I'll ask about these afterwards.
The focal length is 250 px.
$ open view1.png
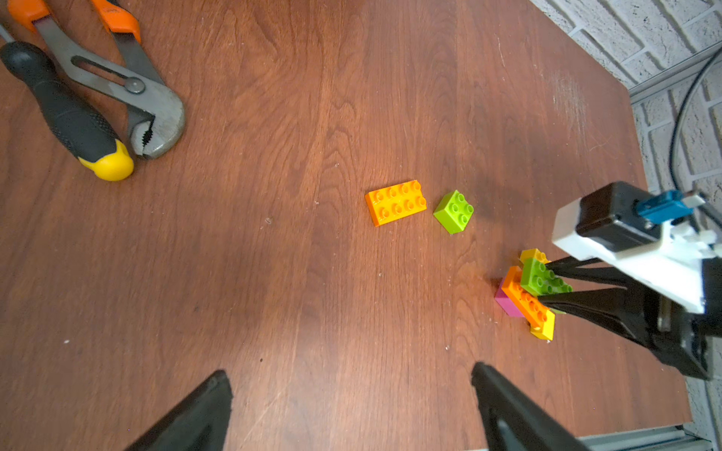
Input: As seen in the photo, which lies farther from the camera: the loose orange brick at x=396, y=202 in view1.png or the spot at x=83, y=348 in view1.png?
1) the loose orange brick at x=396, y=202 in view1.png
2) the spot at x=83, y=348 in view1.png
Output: 1
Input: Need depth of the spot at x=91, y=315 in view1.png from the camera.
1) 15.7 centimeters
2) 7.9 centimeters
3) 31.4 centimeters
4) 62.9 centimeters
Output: 1
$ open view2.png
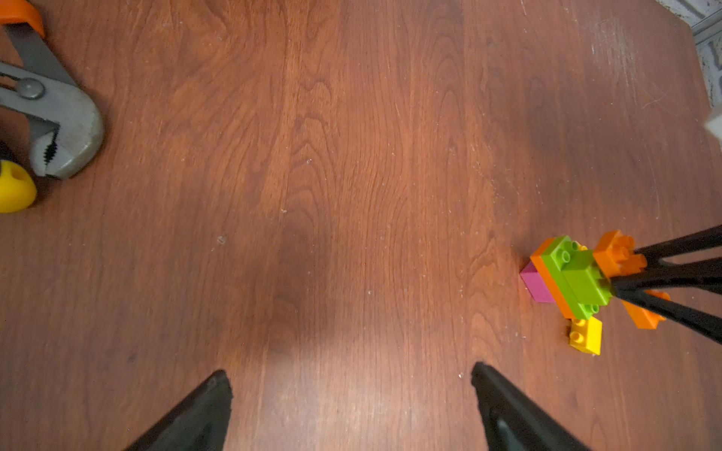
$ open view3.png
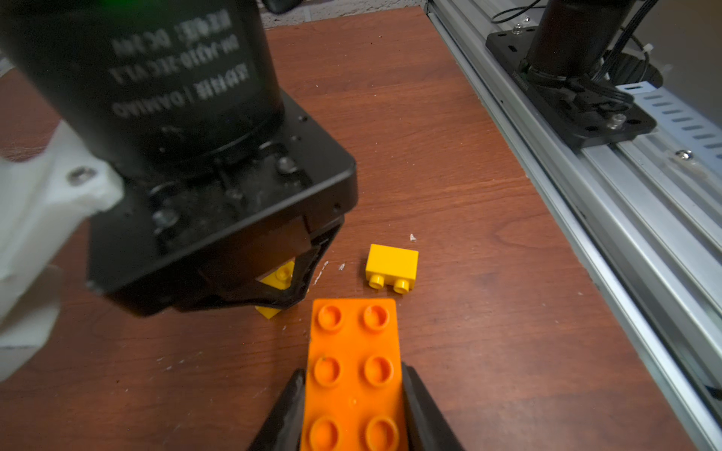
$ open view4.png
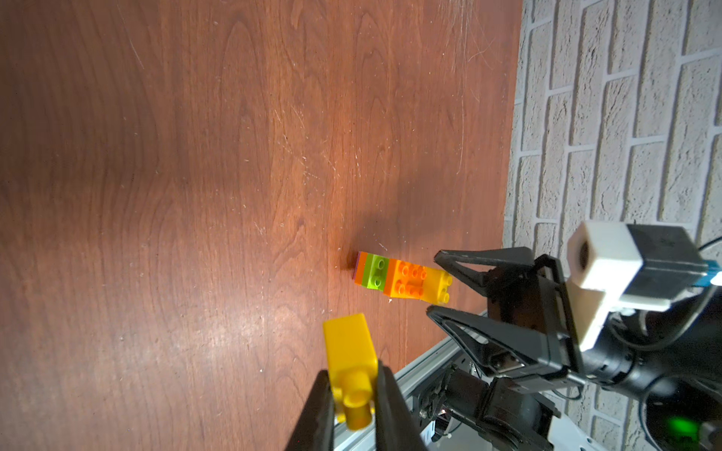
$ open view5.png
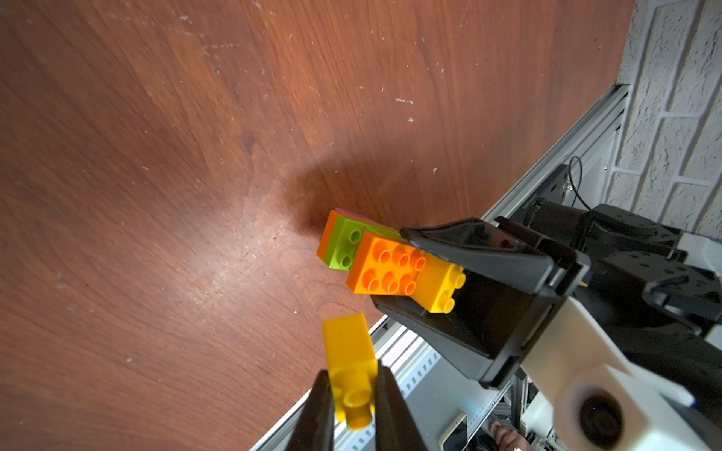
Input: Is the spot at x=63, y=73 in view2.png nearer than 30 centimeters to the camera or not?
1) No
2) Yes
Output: 2
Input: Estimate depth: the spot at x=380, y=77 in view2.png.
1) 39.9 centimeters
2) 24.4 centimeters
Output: 2
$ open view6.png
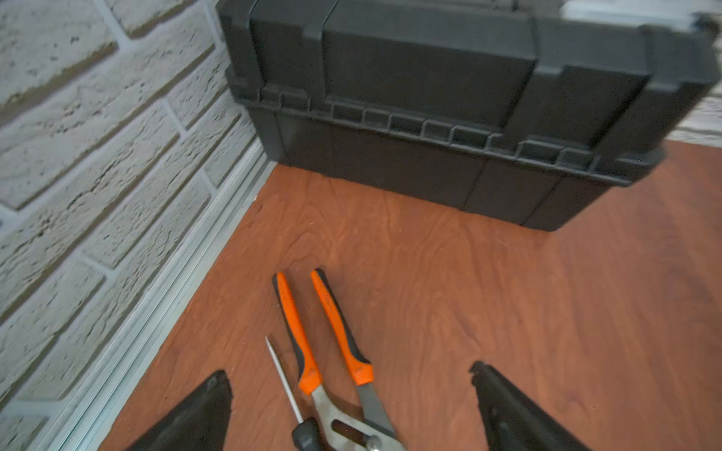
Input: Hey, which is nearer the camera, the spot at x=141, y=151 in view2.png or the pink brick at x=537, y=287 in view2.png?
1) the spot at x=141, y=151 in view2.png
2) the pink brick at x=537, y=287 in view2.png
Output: 1
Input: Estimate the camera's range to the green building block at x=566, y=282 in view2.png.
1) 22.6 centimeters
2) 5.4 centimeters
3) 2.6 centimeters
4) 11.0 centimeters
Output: 1
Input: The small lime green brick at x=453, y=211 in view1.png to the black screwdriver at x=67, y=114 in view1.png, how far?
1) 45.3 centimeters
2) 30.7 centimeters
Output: 2
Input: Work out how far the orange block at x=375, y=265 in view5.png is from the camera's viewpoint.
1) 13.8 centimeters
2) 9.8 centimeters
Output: 1
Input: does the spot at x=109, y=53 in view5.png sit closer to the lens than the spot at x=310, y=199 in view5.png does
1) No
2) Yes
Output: 2
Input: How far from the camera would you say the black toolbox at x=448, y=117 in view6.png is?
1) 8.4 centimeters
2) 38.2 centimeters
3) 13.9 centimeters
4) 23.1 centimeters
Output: 4
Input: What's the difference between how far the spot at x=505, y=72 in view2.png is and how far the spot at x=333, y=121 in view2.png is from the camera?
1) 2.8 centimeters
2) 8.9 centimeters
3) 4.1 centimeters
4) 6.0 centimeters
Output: 2
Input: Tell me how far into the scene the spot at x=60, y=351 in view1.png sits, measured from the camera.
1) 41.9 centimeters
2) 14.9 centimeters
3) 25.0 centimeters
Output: 2
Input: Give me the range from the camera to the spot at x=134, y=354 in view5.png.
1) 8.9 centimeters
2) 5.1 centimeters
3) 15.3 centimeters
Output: 3
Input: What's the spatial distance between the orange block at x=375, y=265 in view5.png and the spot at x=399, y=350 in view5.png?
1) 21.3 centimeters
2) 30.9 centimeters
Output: 1
